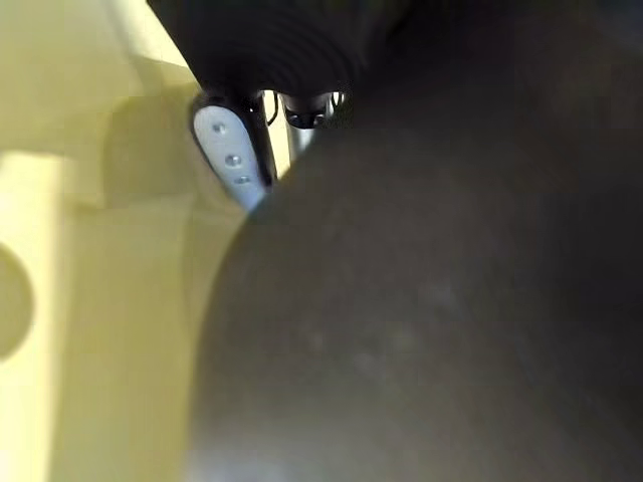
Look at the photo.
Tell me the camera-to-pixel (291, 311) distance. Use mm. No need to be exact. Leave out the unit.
68
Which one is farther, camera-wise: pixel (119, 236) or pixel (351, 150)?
pixel (119, 236)
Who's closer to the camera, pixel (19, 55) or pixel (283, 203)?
pixel (283, 203)
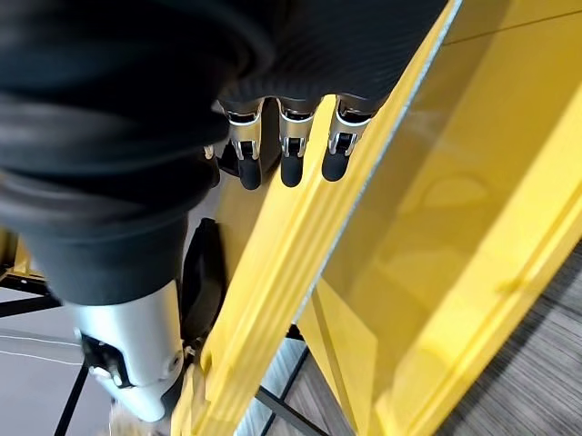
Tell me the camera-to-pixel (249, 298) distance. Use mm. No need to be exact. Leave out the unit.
235
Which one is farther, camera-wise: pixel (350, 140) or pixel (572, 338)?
pixel (572, 338)
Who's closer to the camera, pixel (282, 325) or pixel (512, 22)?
pixel (282, 325)
